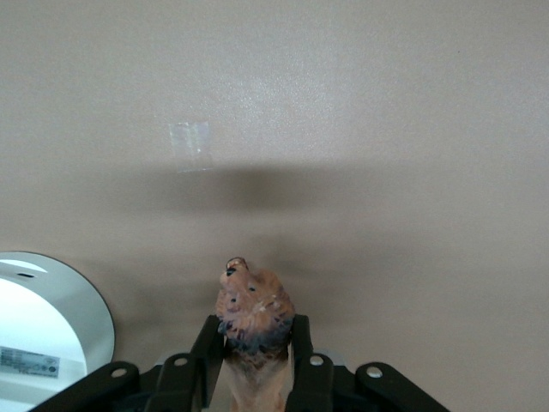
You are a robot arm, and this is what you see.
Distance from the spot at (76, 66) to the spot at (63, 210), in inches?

About 3.5 inches, straight-line.

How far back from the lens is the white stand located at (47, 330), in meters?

Estimated at 0.188 meters.

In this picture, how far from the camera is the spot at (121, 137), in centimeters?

Close to 20.3 centimeters.

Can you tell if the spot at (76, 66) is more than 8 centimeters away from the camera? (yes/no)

Yes.

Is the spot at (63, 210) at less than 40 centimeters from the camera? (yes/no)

Yes.

